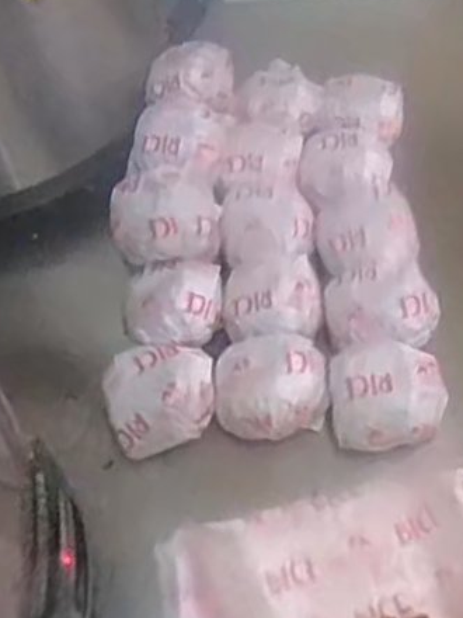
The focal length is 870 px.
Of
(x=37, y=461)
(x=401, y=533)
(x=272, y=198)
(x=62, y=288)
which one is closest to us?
(x=37, y=461)

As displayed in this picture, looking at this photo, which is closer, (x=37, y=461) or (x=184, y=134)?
(x=37, y=461)

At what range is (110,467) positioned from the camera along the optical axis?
67.1cm

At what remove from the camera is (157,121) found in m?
0.73

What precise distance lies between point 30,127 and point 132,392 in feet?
0.89

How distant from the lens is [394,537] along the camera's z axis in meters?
0.60

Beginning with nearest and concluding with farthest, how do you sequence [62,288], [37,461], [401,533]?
[37,461]
[401,533]
[62,288]

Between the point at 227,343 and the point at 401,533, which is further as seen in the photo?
the point at 227,343

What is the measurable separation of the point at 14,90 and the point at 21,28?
0.05 metres

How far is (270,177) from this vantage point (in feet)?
2.44

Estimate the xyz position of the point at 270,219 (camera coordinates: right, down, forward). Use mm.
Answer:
(32, -74, 721)

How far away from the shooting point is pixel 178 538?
618mm

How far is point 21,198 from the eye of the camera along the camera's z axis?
80.3cm

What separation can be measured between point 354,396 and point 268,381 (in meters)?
0.06

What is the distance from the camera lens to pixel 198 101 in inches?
29.66

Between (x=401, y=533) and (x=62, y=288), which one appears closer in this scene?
(x=401, y=533)

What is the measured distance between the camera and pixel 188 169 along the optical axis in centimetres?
70.0

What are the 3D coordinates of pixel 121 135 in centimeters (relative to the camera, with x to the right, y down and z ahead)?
(-10.0, -15.8, 79.6)

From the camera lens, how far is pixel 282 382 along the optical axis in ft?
2.05

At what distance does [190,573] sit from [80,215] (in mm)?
358

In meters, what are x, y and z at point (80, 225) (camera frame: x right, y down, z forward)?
(-0.140, -0.079, 0.827)

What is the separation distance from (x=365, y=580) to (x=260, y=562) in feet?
0.23

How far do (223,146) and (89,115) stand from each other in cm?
12.8
